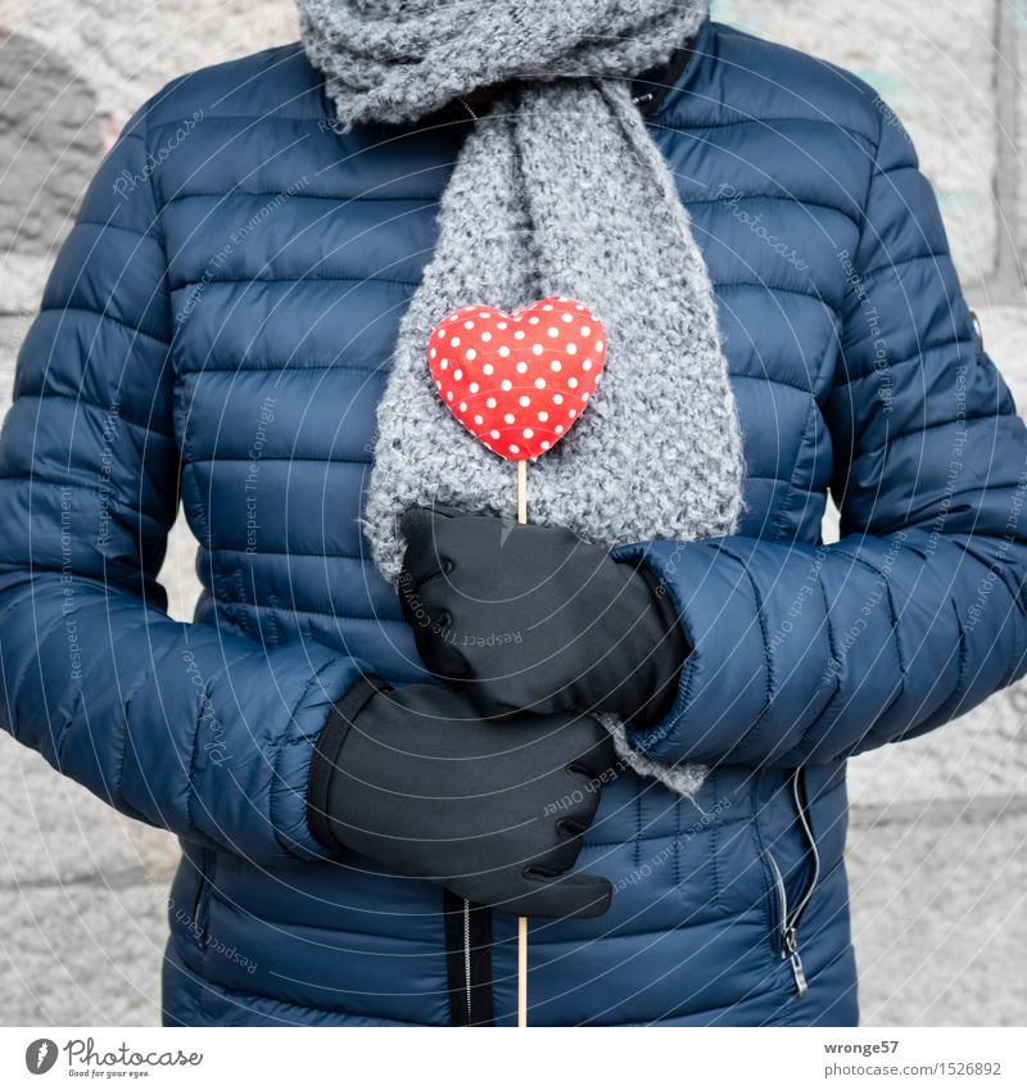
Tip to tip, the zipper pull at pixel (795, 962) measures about 0.035 m.
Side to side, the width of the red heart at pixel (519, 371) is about 0.082 m.
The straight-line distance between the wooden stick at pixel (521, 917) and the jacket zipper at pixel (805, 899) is 0.155 m.
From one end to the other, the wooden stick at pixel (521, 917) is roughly 0.274 m.
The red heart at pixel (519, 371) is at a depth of 0.913 m.
